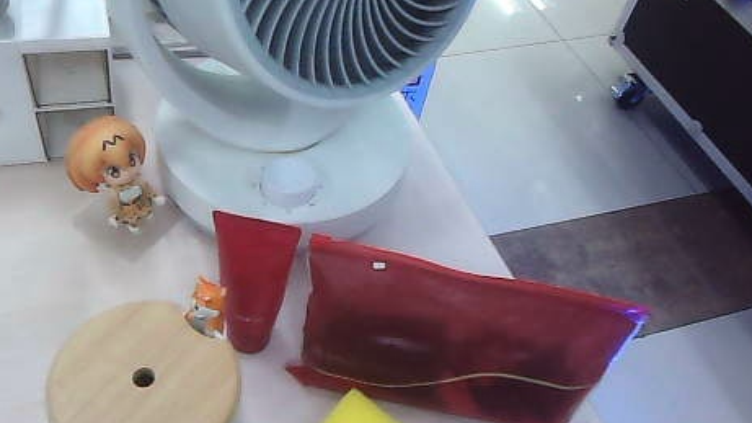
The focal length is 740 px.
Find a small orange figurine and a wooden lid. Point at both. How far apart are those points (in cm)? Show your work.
Small orange figurine: pixel (106, 146), depth ≈ 50.1 cm
Wooden lid: pixel (144, 391), depth ≈ 40.0 cm
Offset in the image plane ≈ 14.9 cm
Depth offset = 50.1 - 40.0 = 10.1 cm
Straight-line distance = √(offset in the image plane² + depth offset²) = √(14.9² + 10.1²) = 18.0 cm
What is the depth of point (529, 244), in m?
1.62
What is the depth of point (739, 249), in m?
1.66
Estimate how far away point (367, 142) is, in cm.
58.8
